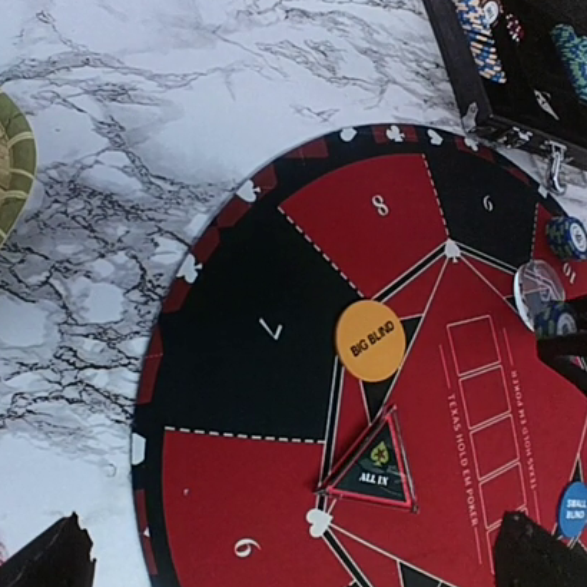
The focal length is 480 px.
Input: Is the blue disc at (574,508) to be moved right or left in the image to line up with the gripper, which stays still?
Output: left
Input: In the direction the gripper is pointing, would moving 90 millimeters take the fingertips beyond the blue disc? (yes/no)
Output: no
